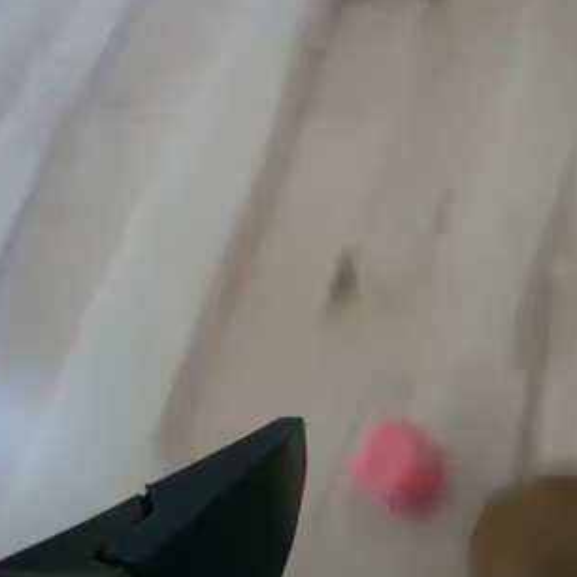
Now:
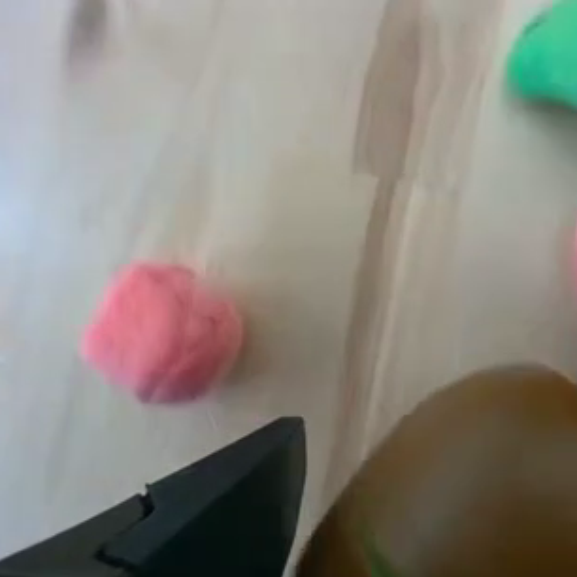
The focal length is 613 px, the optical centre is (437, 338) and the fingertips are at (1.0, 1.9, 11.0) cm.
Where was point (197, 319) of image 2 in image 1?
[426, 455]
